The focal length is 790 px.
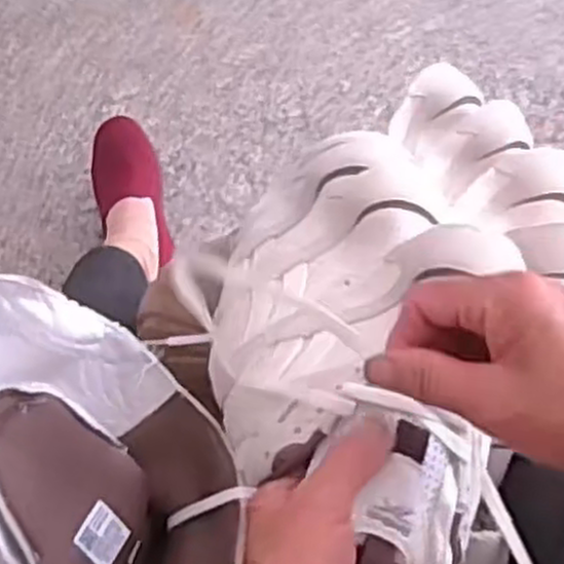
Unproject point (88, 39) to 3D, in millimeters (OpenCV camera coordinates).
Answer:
(-273, -346, 1069)

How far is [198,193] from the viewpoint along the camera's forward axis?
1005 mm

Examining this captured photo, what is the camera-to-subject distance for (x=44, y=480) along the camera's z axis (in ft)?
1.288

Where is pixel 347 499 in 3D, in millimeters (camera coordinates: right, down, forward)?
(26, 95, 371)

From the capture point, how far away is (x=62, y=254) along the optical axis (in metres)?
0.951

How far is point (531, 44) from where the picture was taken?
1151mm

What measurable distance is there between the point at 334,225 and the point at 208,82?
62.4cm

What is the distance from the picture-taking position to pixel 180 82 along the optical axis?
1064mm

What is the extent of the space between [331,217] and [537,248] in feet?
0.439

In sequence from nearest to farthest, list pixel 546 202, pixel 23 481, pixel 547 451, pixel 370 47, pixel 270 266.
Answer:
pixel 547 451 < pixel 23 481 < pixel 270 266 < pixel 546 202 < pixel 370 47

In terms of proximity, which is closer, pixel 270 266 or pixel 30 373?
pixel 30 373

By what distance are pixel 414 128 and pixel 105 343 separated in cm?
30.1

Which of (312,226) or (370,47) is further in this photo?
(370,47)

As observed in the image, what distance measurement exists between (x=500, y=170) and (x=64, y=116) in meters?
0.635

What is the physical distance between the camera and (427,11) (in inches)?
45.52

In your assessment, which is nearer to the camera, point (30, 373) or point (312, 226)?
point (30, 373)

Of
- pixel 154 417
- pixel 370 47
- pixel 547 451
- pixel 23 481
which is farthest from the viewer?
pixel 370 47

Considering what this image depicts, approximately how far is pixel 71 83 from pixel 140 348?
2.339ft

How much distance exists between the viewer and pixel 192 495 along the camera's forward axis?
0.445 meters

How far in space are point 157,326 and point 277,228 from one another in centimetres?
14.7

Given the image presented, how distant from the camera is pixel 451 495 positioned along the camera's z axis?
16.24 inches

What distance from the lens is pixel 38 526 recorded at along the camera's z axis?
38.2cm

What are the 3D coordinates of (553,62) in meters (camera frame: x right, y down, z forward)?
(0.359, -0.303, 1.144)
